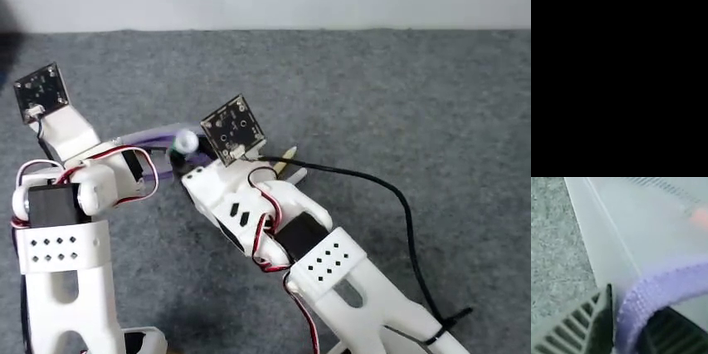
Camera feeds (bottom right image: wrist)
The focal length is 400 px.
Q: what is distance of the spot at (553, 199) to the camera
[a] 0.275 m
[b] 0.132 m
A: a
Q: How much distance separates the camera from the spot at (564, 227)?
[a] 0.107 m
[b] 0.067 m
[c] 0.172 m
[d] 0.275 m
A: d
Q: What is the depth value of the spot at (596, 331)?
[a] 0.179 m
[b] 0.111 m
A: b
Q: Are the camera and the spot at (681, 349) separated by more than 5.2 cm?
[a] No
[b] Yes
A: b
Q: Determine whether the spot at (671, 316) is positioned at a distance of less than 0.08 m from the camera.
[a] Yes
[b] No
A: b
